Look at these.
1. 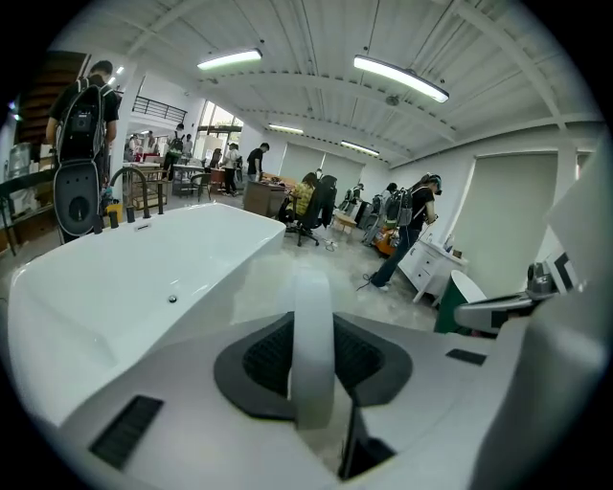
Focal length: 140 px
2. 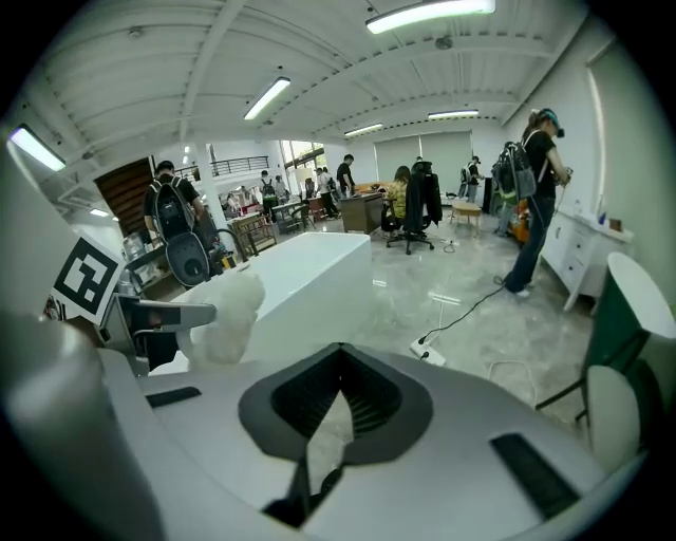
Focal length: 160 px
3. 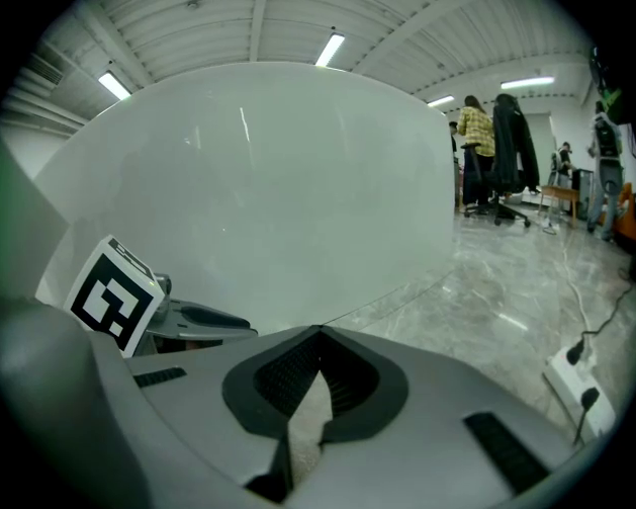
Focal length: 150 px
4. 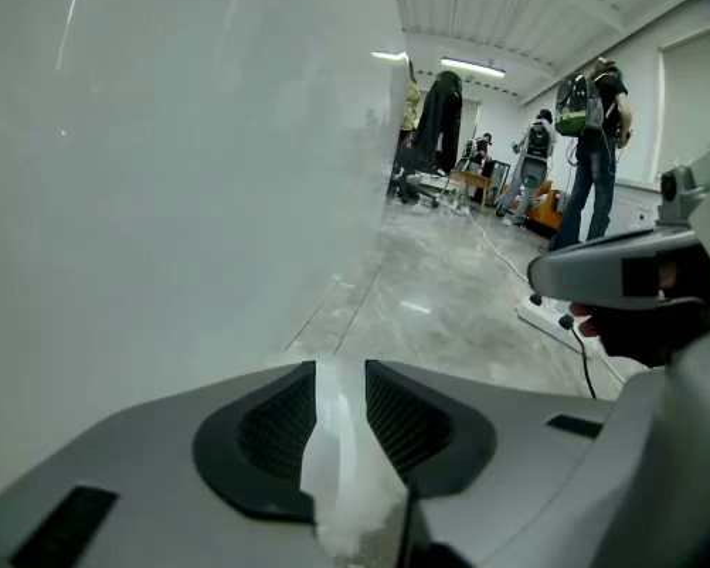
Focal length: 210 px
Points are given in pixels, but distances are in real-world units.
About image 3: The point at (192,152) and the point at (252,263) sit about 0.2 m from each other.
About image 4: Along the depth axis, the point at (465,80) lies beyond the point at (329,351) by 3.0 m.
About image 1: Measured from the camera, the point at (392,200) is 1.4 m away.
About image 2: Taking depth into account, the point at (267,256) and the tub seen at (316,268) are 0.5 m apart.
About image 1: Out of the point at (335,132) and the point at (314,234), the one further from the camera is the point at (335,132).
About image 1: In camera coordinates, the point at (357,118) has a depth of 2.6 m.
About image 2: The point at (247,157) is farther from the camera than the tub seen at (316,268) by 4.7 m.
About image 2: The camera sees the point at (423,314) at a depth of 1.1 m.
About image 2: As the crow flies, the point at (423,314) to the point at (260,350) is 1.1 m.
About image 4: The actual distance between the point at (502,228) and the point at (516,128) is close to 4.0 m.
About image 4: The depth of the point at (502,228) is 1.6 m.
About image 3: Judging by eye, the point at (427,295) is 0.4 m from the camera.
